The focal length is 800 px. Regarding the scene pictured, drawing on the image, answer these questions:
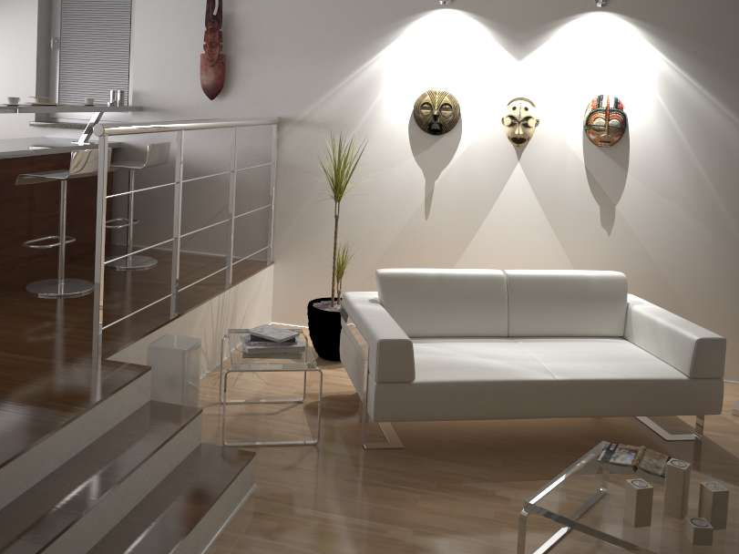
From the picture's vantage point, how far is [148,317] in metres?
4.27

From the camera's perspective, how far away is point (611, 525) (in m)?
2.96

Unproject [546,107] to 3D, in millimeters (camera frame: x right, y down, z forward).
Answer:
(1157, -1106, 5164)

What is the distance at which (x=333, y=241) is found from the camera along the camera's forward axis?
18.6ft

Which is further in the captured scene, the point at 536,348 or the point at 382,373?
the point at 536,348

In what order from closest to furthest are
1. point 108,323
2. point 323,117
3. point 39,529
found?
1. point 39,529
2. point 108,323
3. point 323,117

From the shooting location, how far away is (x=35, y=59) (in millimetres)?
5913

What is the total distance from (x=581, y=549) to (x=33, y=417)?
211 centimetres

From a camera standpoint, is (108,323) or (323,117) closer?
(108,323)

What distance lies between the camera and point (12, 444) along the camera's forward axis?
109 inches

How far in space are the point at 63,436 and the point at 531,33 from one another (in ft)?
12.2

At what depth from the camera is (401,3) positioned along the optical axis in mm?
5221

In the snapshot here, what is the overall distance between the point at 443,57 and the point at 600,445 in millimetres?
2754

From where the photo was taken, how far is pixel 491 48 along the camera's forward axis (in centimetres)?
516

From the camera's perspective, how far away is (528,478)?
382cm

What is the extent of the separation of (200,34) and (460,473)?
140 inches

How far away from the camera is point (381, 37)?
17.4 ft

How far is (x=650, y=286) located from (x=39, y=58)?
187 inches

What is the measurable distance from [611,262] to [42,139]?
4.09 meters

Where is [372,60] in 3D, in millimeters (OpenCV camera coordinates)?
(23, -1480, 5346)

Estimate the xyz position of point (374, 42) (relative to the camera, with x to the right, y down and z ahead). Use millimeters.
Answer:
(42, -1601, 5315)

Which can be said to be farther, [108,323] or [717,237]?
[717,237]

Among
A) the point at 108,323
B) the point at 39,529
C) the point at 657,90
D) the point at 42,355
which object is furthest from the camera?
the point at 657,90
